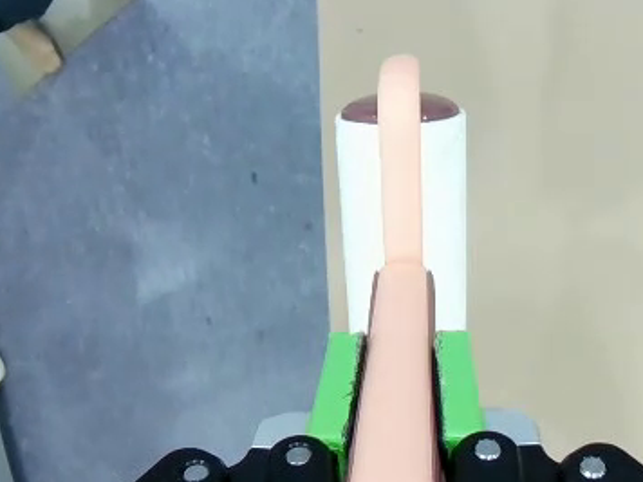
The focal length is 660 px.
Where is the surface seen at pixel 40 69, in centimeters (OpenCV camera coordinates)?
(-58.2, -33.9, 123.2)

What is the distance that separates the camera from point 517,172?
1.146 feet

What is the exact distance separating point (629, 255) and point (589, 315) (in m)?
0.042

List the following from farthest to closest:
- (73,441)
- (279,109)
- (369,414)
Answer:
(73,441)
(279,109)
(369,414)

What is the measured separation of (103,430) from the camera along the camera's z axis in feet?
4.504

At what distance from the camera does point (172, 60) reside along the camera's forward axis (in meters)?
1.224

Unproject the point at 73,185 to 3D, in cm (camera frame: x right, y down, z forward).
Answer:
(-51.4, -10.9, 128.6)

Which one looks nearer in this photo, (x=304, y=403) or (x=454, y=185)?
(x=454, y=185)

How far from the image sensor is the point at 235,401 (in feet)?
4.339

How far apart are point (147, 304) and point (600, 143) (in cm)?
111.2

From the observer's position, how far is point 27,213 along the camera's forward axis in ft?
4.293

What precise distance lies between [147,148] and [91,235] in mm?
218

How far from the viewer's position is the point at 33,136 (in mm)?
1280

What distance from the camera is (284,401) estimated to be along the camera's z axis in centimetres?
131.1

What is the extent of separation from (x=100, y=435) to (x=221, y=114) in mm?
756

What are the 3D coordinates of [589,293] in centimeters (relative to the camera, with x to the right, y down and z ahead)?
(15.4, 3.2, 35.6)

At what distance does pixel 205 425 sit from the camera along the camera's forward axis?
134.1 centimetres

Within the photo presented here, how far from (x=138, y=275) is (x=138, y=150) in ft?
0.820

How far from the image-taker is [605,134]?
34.0 centimetres

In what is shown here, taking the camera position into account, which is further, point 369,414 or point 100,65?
point 100,65

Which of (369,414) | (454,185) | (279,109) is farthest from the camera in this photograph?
(279,109)

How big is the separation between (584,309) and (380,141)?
0.774 feet

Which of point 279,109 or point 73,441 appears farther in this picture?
point 73,441
